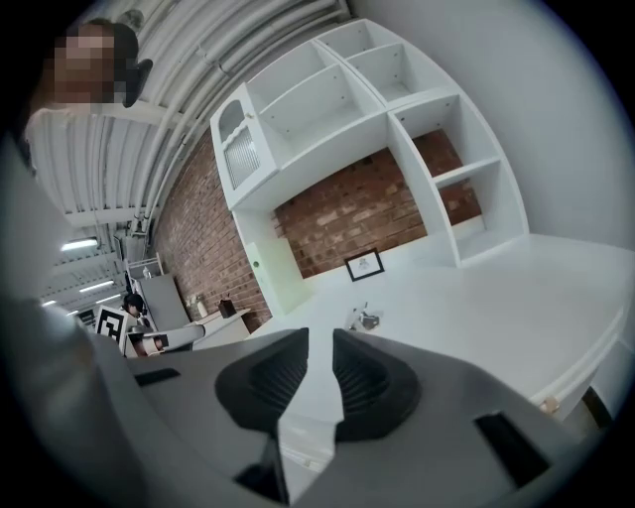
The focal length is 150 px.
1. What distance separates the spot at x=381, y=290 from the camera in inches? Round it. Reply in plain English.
18 in from the camera.
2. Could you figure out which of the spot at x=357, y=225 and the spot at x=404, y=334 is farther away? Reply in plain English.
The spot at x=357, y=225 sits farther back.
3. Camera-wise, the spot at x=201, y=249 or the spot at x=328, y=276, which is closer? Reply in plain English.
It's the spot at x=328, y=276.
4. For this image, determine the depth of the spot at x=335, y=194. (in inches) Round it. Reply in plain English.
The camera is 29 in from the spot at x=335, y=194.
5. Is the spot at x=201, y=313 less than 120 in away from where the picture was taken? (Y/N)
Y.
